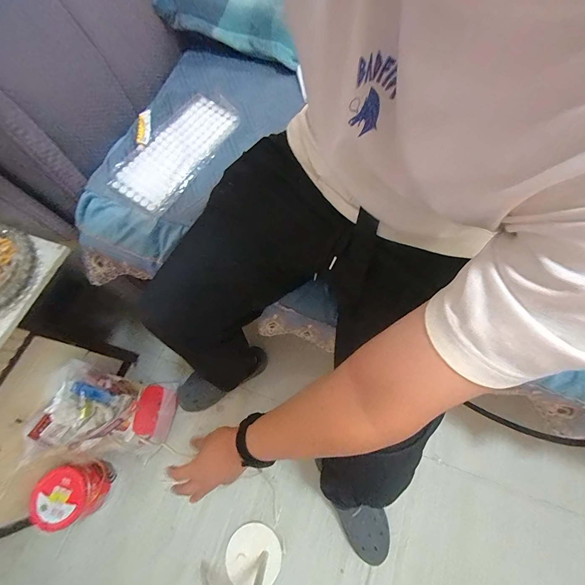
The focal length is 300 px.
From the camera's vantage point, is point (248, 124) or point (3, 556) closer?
point (248, 124)

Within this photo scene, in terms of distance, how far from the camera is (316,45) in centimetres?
20.6

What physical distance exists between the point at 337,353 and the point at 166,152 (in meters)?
0.520

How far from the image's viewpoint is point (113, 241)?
0.575 meters

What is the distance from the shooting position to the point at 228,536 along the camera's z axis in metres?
0.781

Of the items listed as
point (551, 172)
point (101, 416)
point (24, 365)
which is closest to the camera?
point (551, 172)

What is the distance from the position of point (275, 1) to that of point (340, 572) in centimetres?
132.6

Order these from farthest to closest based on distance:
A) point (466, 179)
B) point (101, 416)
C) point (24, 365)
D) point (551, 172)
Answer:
point (101, 416), point (24, 365), point (466, 179), point (551, 172)

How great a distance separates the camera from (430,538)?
0.755 metres

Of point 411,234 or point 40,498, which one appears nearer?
point 411,234

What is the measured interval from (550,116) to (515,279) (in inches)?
3.36

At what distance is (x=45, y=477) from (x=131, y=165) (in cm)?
76.2

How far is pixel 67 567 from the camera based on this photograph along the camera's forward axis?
0.760 meters

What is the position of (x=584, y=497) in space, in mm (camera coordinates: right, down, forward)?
(749, 526, 764)

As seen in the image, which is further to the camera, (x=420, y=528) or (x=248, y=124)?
(x=420, y=528)

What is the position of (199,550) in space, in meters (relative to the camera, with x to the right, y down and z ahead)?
(-0.239, 0.666, 0.769)

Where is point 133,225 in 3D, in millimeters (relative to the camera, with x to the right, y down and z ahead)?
(-305, -129, 572)

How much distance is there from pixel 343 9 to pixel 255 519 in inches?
39.07

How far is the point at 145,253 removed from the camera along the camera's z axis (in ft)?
1.902

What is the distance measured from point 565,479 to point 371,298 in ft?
2.605

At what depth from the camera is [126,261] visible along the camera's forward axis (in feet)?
1.946

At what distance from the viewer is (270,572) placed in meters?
0.722

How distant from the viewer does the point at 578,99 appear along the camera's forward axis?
0.450 feet
